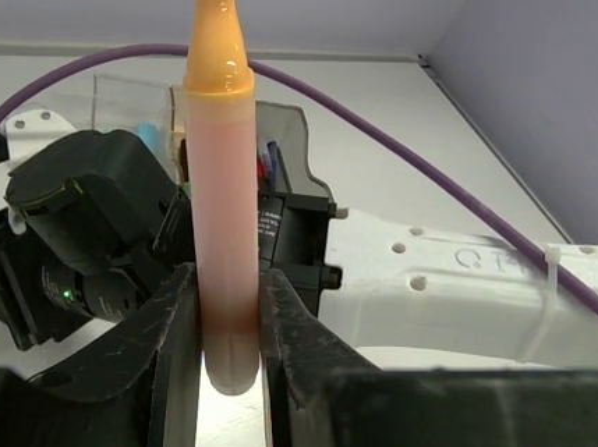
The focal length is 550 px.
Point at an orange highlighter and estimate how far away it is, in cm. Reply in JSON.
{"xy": [219, 84], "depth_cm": 9.7}
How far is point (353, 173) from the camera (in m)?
0.710
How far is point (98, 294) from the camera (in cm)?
30.8
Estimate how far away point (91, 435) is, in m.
0.044
